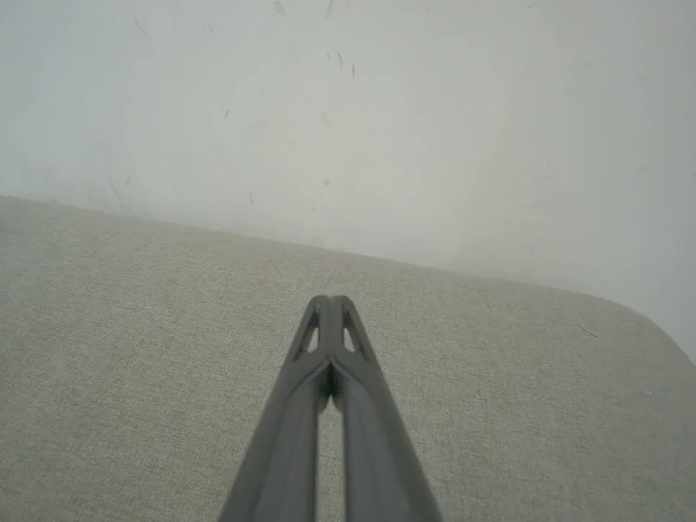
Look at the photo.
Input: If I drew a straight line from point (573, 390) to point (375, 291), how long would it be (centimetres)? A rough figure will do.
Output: 19cm.
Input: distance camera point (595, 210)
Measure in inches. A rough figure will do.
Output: 19in.
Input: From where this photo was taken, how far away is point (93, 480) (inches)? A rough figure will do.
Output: 8in.
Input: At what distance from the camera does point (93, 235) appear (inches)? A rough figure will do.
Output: 16in.
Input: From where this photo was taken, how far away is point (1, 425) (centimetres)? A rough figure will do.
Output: 21cm.
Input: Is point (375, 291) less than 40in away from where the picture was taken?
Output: Yes.
